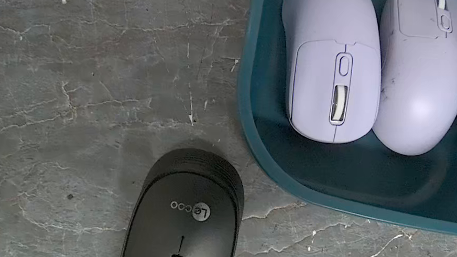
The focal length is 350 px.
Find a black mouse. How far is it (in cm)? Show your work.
Location: (187, 212)
Endpoints: (126, 231), (233, 256)
Size in pixels = √((233 − 126)² + (256 − 231)²) = 110 px
Actual size ≈ 5.7 cm
Depth = focal length × actual size ÷ size in pixels = 350 × 5.7 ÷ 110 = 18.1 cm
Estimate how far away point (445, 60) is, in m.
0.213
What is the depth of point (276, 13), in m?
0.234
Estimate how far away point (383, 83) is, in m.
0.222
